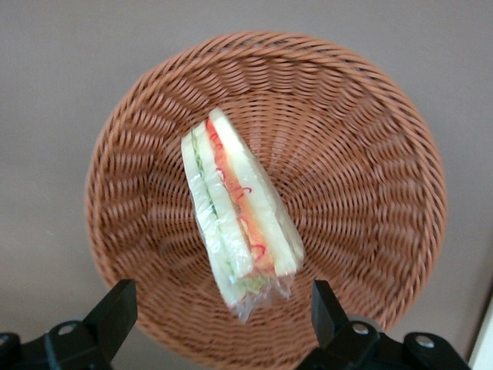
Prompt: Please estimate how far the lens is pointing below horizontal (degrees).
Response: 79°

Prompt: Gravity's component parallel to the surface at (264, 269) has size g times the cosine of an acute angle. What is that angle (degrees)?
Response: 65°

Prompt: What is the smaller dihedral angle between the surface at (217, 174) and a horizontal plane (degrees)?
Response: 44°

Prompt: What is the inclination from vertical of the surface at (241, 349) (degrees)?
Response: 32°

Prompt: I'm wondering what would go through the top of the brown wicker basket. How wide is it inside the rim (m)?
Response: 0.267m

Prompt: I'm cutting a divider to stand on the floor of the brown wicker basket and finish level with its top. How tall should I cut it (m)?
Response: 0.046m

